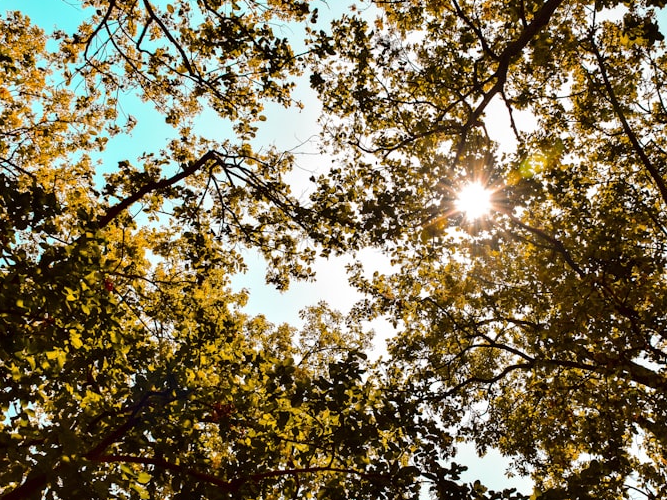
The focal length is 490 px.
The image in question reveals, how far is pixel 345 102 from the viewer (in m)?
10.7

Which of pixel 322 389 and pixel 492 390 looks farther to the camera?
pixel 492 390

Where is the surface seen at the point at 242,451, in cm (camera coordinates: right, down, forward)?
(-130, 292, 713)

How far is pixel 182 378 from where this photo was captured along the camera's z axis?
7042mm

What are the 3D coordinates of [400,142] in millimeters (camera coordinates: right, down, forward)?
(1401, -2198, 10152)

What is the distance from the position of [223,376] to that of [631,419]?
7.47m

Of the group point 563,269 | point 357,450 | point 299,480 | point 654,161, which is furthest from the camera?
point 654,161

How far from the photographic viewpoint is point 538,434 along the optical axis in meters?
10.7

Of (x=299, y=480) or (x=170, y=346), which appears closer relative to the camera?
(x=299, y=480)

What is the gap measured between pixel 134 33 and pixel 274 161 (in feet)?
11.7

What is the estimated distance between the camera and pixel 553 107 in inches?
446

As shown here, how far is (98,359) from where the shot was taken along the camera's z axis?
736 centimetres

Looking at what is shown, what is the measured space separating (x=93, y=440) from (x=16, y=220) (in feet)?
9.01

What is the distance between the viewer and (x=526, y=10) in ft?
28.6

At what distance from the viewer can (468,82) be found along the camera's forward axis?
398 inches

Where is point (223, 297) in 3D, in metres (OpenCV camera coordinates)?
(-2.50, 1.11, 11.53)

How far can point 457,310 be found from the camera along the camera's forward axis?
11.7m

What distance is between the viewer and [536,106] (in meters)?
11.2

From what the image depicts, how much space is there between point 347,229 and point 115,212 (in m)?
4.29

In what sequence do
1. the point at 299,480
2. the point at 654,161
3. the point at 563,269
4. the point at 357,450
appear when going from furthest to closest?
the point at 654,161, the point at 563,269, the point at 299,480, the point at 357,450

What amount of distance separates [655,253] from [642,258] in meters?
1.60

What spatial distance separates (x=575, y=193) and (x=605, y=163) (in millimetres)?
2080

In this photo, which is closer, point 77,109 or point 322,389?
point 322,389
